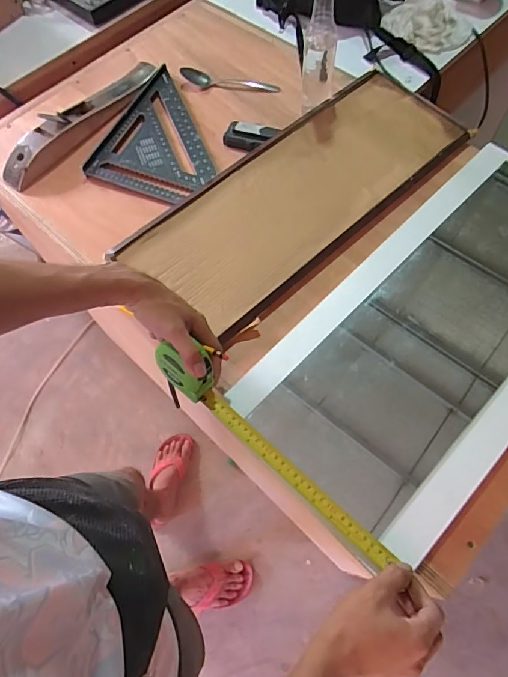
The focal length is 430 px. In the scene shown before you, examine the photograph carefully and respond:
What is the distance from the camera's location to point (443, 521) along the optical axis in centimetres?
47.9

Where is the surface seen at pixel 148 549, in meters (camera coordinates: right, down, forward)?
(-0.105, 0.211, 0.427)

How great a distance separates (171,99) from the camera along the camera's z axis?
2.716 feet

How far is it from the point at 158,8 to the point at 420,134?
0.703m

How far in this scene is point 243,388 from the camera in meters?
0.556

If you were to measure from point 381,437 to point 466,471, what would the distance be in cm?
225.2

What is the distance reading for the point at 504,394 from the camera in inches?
21.10

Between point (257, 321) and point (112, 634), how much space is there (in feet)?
1.292

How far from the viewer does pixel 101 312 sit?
1451 millimetres

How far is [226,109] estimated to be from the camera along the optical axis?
2.687ft

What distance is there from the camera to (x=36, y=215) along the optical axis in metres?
0.721

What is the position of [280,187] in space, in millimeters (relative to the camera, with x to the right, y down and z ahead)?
(43, -243, 691)

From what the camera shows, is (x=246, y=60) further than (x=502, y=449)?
Yes

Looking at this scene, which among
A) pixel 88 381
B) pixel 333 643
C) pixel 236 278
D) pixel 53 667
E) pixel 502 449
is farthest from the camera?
pixel 88 381

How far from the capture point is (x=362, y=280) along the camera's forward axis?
2.015 ft

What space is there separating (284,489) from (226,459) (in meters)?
0.197

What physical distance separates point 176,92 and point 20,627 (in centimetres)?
87.3

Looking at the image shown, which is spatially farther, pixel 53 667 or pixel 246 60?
pixel 246 60

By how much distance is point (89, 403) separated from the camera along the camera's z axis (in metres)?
1.407

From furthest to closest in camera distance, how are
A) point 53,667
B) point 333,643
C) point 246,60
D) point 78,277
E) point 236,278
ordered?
point 246,60, point 236,278, point 78,277, point 333,643, point 53,667

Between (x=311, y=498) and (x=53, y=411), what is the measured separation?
1159 mm

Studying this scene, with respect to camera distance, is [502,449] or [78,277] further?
[502,449]

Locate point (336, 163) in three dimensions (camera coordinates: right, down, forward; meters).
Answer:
(0.140, -0.298, 0.727)
